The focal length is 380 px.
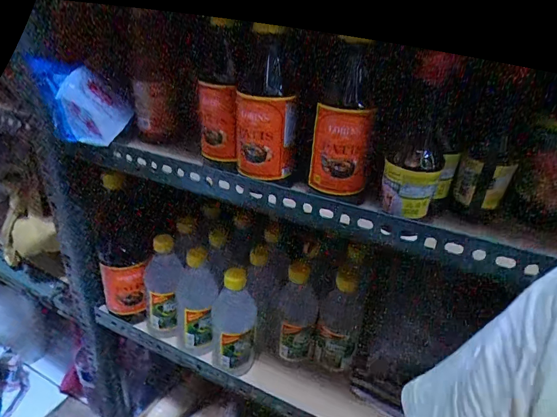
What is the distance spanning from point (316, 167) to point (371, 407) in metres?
0.38

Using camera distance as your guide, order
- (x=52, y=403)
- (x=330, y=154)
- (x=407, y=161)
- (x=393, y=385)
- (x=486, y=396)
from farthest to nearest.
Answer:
(x=52, y=403), (x=393, y=385), (x=407, y=161), (x=330, y=154), (x=486, y=396)

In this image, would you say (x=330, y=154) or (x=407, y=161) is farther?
(x=407, y=161)

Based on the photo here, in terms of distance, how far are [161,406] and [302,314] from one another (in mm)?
391

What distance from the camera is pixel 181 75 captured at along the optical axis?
1.353 ft

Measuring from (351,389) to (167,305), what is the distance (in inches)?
12.05

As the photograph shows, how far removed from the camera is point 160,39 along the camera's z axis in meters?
0.41

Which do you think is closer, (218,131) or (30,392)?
(218,131)

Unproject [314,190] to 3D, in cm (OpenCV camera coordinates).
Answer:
(3.6, -1.8, 37.6)

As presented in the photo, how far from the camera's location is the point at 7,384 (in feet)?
2.91

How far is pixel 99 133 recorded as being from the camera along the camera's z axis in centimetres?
44.2

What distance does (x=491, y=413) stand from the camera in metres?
0.22

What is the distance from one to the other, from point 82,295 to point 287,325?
14.00 inches

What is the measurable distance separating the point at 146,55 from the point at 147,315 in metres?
0.40

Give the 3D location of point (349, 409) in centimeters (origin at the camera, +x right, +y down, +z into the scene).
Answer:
(10.2, 29.2, 54.9)

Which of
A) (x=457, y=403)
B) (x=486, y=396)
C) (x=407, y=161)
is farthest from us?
(x=407, y=161)

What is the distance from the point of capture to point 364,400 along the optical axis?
1.781 ft

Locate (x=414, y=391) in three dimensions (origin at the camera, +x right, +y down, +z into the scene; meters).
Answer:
(0.121, 0.162, 0.336)

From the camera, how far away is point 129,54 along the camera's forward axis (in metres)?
0.45

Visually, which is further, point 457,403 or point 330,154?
point 330,154

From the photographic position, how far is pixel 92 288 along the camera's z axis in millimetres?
629

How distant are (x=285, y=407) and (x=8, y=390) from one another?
74.9 centimetres

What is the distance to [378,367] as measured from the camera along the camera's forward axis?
0.54 meters
